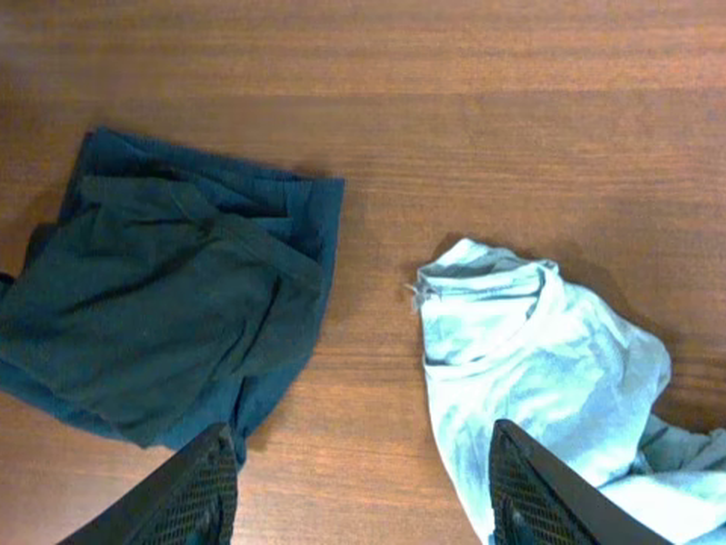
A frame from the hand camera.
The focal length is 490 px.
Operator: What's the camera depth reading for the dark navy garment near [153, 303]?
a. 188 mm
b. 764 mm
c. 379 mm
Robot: c
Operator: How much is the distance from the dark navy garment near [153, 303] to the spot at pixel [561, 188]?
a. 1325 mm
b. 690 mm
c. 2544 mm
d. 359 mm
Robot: d
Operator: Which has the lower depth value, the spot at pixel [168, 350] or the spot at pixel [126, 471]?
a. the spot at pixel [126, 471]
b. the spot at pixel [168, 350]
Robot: b
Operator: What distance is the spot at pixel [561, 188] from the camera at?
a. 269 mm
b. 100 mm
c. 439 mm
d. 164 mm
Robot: c
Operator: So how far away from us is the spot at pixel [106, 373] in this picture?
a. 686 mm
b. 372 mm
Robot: b
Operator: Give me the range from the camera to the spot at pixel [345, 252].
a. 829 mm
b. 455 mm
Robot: b
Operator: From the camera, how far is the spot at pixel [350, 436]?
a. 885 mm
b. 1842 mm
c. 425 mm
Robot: c
